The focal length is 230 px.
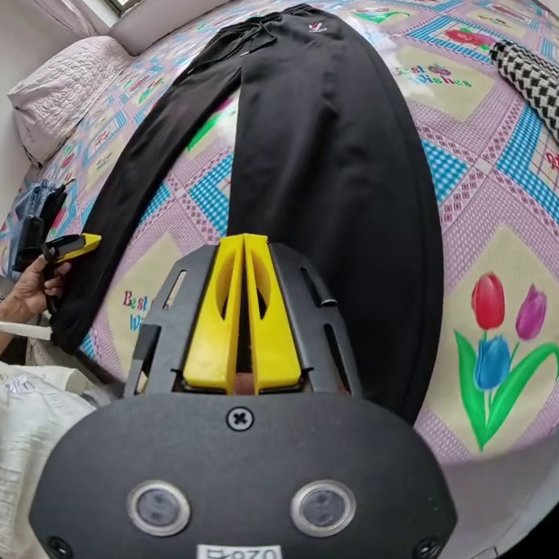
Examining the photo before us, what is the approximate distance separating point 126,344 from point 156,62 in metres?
1.234

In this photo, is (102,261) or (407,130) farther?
(102,261)

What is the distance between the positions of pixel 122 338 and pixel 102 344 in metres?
0.058

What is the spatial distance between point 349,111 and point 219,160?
0.196 metres

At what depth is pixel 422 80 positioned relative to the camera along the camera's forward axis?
8.69 inches

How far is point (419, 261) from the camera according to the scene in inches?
7.29

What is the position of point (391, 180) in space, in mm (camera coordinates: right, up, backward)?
(116, 95, -206)

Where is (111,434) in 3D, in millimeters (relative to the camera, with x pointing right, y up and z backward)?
(-38, -39, -40)

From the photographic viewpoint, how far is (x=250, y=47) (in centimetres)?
36.5

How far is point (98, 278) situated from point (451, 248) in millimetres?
482

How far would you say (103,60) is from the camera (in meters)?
0.825

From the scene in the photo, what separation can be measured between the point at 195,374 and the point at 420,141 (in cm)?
28.5

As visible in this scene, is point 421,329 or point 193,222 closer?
point 421,329

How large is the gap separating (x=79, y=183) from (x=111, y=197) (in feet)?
1.121

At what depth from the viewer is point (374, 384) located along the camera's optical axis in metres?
0.179

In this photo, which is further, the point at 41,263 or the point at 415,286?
the point at 41,263

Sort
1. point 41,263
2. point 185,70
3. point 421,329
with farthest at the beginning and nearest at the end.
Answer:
point 185,70
point 41,263
point 421,329

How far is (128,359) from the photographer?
0.882 feet

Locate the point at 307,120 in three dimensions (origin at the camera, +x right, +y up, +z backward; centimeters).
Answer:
(4.1, 19.4, -24.4)

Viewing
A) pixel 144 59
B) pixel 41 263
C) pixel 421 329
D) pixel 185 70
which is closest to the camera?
pixel 421 329

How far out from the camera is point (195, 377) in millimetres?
62

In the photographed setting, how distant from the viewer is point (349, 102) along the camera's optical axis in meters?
0.241

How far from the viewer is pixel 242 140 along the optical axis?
0.923 ft
